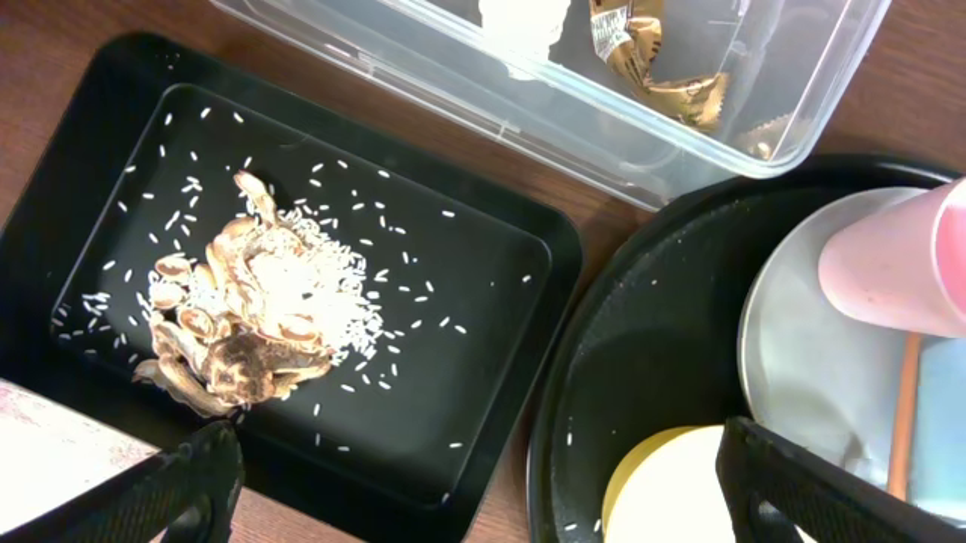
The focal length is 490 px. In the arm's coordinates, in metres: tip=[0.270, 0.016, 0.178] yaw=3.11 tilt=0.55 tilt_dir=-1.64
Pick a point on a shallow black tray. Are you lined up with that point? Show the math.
Shallow black tray: pixel (642, 379)
Spot straight below the gripper: (474, 361)
Gap right in the image ≈ 0.098 m
Gap up in the image ≈ -0.010 m
Image right, in the arm's axes = (cos(yaw), sin(yaw)) = (cos(3.11), sin(3.11)) = (-1.000, 0.032)
Image up, in the arm's axes = (-sin(yaw), cos(yaw)) = (-0.032, -1.000)
Move = gap right * image right + gap up * image up = 0.098 * (-1.000, 0.032) + (-0.010) * (-0.032, -1.000) = (-0.098, 0.013) m
Target = tip + move = (0.270, 0.016) + (-0.098, 0.013) = (0.172, 0.029) m
Length of the move = sqrt((-0.098)^2 + 0.013^2) = 0.099 m
Lined up (within 0.02 m)? 0.099 >= 0.02, so no
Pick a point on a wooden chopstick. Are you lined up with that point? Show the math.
Wooden chopstick: pixel (900, 454)
Spot straight below the gripper: (474, 361)
Gap right in the image ≈ 0.248 m
Gap up in the image ≈ -0.052 m
Image right, in the arm's axes = (cos(yaw), sin(yaw)) = (cos(3.11), sin(3.11)) = (-1.000, 0.032)
Image up, in the arm's axes = (-sin(yaw), cos(yaw)) = (-0.032, -1.000)
Move = gap right * image right + gap up * image up = 0.248 * (-1.000, 0.032) + (-0.052) * (-0.032, -1.000) = (-0.246, 0.060) m
Target = tip + move = (0.270, 0.016) + (-0.246, 0.060) = (0.024, 0.076) m
Length of the move = sqrt((-0.246)^2 + 0.060^2) = 0.253 m
Lined up (within 0.02 m)? 0.253 >= 0.02, so no
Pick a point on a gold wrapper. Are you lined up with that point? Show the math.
Gold wrapper: pixel (628, 42)
Spot straight below the gripper: (474, 361)
Gap right in the image ≈ 0.083 m
Gap up in the image ≈ 0.175 m
Image right, in the arm's axes = (cos(yaw), sin(yaw)) = (cos(3.11), sin(3.11)) = (-1.000, 0.032)
Image up, in the arm's axes = (-sin(yaw), cos(yaw)) = (-0.032, -1.000)
Move = gap right * image right + gap up * image up = 0.083 * (-1.000, 0.032) + 0.175 * (-0.032, -1.000) = (-0.089, -0.172) m
Target = tip + move = (0.270, 0.016) + (-0.089, -0.172) = (0.181, -0.156) m
Length of the move = sqrt((-0.089)^2 + (-0.172)^2) = 0.194 m
Lined up (within 0.02 m)? 0.194 >= 0.02, so no
